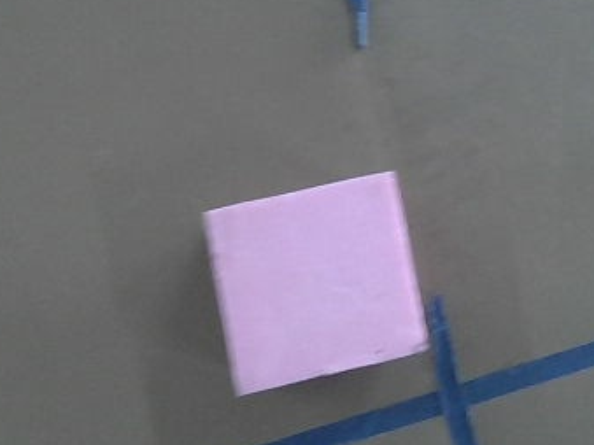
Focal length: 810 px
[request] From the camera's point of view, is pixel <486, 253> more than 20 cm away?
[reply] yes
[request] depth of pixel <51, 125>
Use cm. Round it. Digits only.
[reply] 33
[request] Distance from pixel <568, 14> to pixel <261, 430> in cm? Round it. Digits only.
[reply] 22
[request] Which one is closer to the lens, pixel <232, 230> or pixel <261, 430>, in this image?
[reply] pixel <232, 230>
